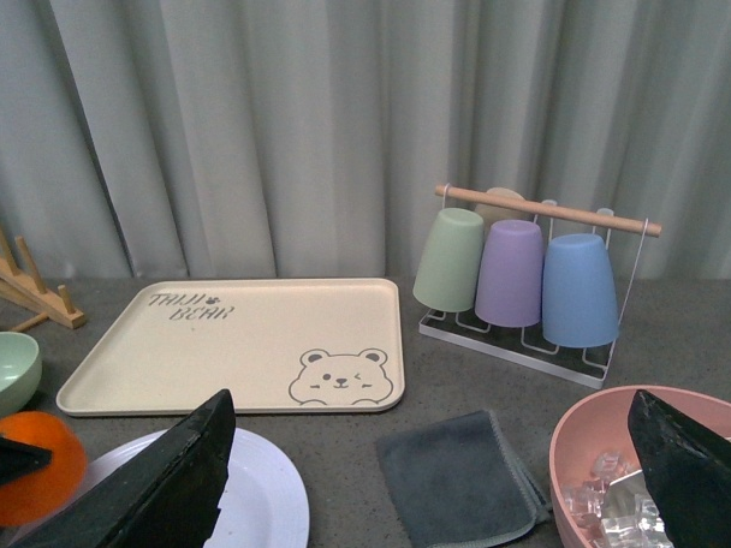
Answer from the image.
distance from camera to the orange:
348mm.
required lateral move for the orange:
Left.
